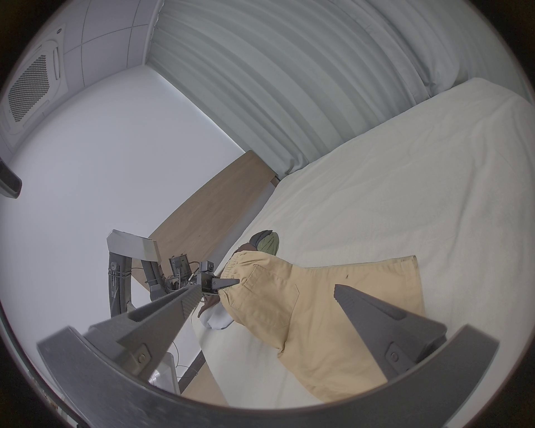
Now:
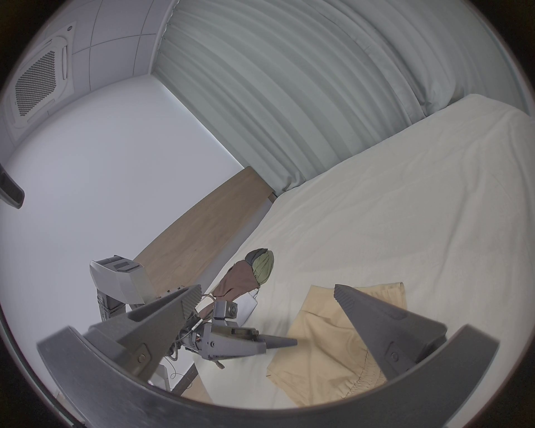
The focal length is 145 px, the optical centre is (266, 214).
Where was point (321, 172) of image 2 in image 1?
[325, 154]
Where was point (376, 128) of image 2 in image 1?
[380, 107]
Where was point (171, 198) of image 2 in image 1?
[173, 185]
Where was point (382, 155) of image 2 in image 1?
[387, 134]
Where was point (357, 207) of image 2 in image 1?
[363, 185]
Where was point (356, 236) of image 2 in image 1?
[363, 213]
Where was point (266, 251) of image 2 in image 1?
[270, 232]
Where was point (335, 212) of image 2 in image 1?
[341, 191]
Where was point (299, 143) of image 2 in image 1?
[301, 125]
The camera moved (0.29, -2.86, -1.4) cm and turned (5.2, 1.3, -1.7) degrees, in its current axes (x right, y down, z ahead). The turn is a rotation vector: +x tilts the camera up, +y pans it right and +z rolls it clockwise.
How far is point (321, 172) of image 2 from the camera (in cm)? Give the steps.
Match in image 1: (325, 154)
Lens distortion: too large to triangulate
Depth ≈ 120.3 cm
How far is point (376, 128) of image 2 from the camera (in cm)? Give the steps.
Match in image 1: (380, 107)
Lens distortion: too large to triangulate
Depth ≈ 76.3 cm
